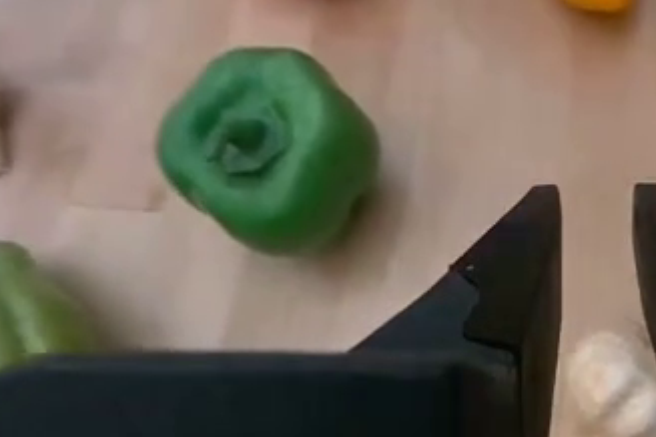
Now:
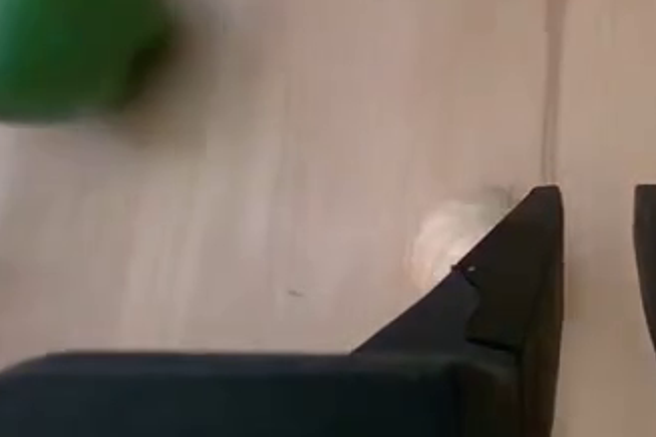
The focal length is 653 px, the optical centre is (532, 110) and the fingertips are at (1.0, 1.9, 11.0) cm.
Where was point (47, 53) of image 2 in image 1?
[312, 201]
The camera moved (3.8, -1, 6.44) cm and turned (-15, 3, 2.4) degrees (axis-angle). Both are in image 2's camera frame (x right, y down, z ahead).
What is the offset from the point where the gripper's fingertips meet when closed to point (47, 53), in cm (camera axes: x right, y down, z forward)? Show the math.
In image 1: (312, 201)
Lens distortion: small
Corrected for the turn = (312, 201) rotated by (15, -3, -2.4) degrees = (274, 39)
Shift in x = 274 - 47 = 227 px
Pixels from centre = 274 - 532 = -258 px
Depth = (focal length × move right - pixels from centre × move ahead) / shift = (653 × 3.8 - (-258) × 6.44) / 227 = (2481.4 - (-1661.52)) / 227 = 4142.92 / 227 = 18.3 cm
Right of the camera ≈ -13.8 cm
Down from the camera ≈ -1.6 cm
Offset = (right, down, depth) - fingertips = (-13.8, -1.6, 18.3) - (1.0, 1.9, 11.0) = (-14.8, -3.5, 7.3) cm
Between the fingers? no
